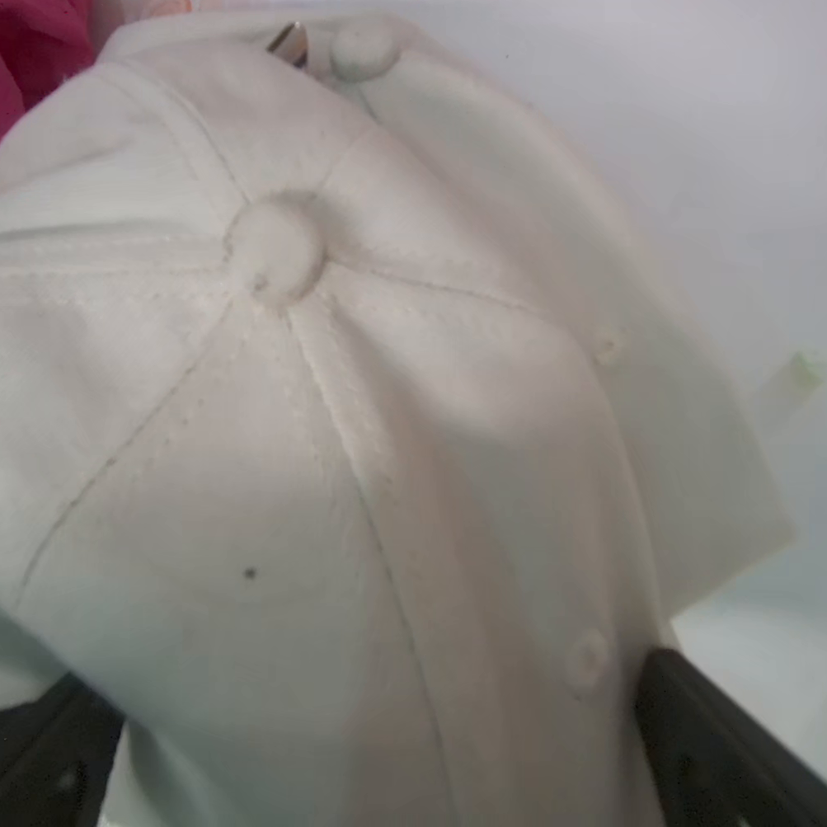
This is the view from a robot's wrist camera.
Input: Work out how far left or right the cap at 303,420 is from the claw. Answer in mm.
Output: Left: 11 millimeters.
